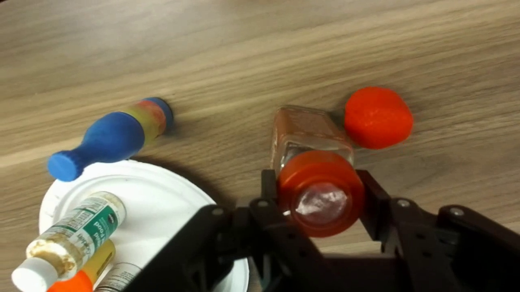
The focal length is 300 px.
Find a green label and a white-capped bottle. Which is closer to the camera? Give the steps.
Green label: pixel (100, 227), depth ≈ 26.3 cm
White-capped bottle: pixel (60, 250), depth ≈ 22.8 cm
Compare the depths: 22.8 < 26.3
Closer: white-capped bottle
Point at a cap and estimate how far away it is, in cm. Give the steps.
Location: (318, 171)
Edge pixels: (289, 160), (353, 223)
Size in the image = √((353 - 289)² + (223 - 160)²) = 90 px
True size ≈ 4.4 cm
Depth = focal length · true size / size in the image = 300 · 4.4 / 90 = 14.7 cm
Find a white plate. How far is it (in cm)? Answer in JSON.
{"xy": [159, 196], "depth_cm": 28.9}
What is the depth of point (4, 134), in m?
0.29
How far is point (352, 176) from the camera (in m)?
0.14
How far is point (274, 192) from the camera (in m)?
0.14
